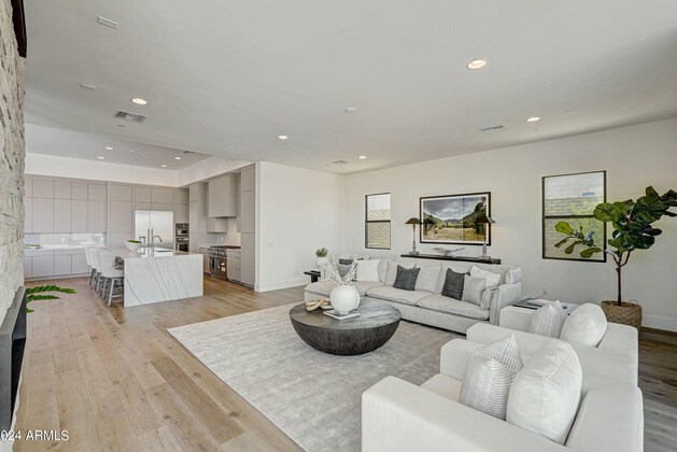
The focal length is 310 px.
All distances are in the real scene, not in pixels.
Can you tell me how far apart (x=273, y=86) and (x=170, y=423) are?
3.16 meters

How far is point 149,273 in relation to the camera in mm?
5776

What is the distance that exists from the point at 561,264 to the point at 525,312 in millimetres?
2951

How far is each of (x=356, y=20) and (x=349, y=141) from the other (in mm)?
3087

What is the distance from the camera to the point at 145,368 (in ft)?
10.2

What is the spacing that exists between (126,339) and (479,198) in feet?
20.6

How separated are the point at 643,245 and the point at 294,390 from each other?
15.1 ft

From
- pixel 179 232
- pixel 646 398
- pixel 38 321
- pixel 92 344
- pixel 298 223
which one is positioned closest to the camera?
pixel 646 398

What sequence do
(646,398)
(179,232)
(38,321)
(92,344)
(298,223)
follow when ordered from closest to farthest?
(646,398) < (92,344) < (38,321) < (298,223) < (179,232)

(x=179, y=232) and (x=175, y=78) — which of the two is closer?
(x=175, y=78)

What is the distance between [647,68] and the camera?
2917 mm

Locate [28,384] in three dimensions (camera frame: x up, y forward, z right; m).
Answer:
(-1.44, 2.76, -2.82)

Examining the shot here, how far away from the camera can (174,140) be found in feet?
17.3

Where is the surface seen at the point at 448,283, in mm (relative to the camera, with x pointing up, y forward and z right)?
(-852, 4552, 1623)

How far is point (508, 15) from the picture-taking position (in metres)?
2.19

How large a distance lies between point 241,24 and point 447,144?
4.25 m

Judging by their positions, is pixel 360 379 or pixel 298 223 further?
pixel 298 223

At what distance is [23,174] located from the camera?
7.69 ft

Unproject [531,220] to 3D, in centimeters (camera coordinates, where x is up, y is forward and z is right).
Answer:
(10, 551, 344)

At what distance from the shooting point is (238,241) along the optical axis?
9153mm

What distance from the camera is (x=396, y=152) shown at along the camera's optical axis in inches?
240

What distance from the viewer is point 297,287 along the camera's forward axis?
24.0 feet

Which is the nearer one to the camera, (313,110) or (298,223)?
(313,110)
